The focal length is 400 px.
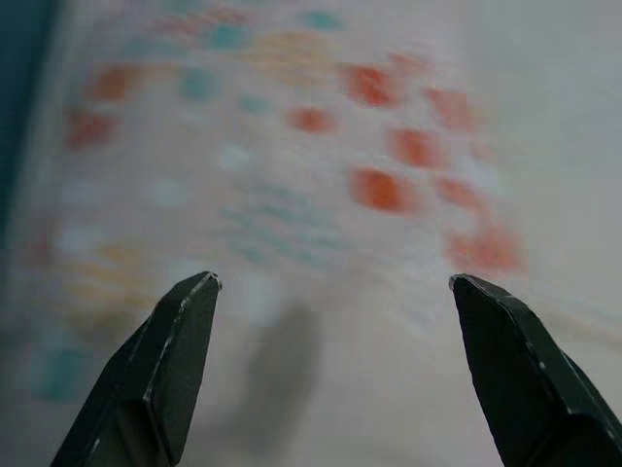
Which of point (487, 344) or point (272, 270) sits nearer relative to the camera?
point (487, 344)

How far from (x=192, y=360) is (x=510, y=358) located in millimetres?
69

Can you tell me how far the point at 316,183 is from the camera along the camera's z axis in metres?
0.18

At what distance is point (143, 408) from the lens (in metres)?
0.07

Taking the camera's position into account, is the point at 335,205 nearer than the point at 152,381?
No

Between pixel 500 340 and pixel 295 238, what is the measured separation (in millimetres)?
102

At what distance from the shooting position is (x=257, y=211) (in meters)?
0.17

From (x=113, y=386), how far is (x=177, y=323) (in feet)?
0.06

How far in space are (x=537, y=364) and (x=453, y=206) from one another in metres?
0.13

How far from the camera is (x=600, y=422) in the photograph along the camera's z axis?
6.3cm

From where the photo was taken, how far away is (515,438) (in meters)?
0.08

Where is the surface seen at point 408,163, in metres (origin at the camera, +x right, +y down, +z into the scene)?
(0.047, -0.034, 0.198)

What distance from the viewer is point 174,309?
3.30 inches

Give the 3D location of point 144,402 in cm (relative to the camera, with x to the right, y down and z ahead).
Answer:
(-2.9, 2.9, 6.8)

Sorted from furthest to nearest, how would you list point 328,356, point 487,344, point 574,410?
point 328,356 > point 487,344 > point 574,410

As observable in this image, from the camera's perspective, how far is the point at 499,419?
0.08 metres

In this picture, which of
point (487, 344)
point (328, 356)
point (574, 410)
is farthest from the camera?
point (328, 356)

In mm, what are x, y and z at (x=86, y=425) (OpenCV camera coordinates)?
(-36, 31, 63)

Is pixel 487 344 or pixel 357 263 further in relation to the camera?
pixel 357 263

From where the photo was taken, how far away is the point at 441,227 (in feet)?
0.63

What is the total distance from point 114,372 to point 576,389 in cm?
8.2

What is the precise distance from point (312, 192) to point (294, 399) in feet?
0.29

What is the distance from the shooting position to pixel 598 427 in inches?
2.47
